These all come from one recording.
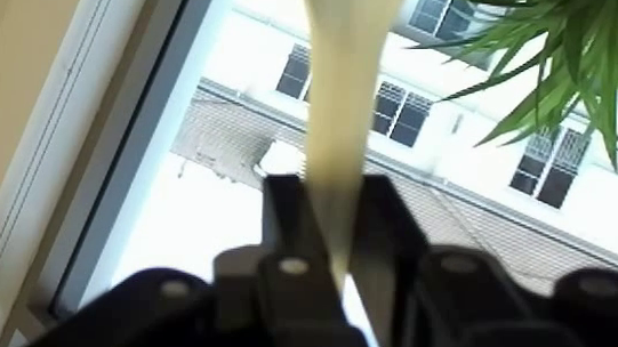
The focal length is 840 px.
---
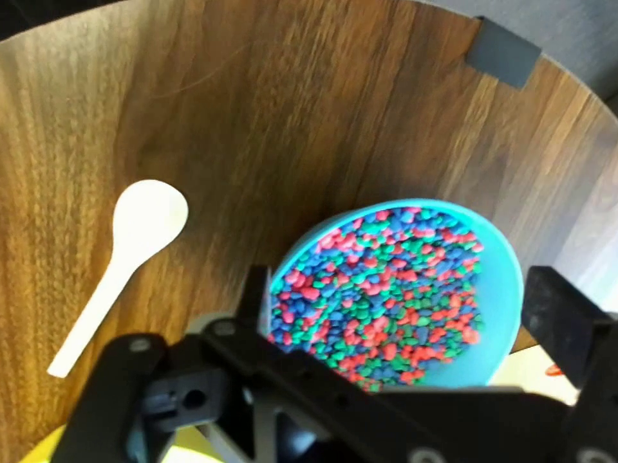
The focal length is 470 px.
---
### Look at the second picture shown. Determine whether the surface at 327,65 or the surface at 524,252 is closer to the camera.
The surface at 327,65

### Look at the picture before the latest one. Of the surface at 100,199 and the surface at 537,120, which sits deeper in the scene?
The surface at 100,199

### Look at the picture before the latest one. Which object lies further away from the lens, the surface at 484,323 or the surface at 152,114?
The surface at 152,114

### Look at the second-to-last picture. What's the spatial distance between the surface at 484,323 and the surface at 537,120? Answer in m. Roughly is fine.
0.8 metres

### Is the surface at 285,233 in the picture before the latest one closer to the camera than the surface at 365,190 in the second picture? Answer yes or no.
Yes

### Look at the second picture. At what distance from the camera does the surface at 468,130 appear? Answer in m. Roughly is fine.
0.3 metres

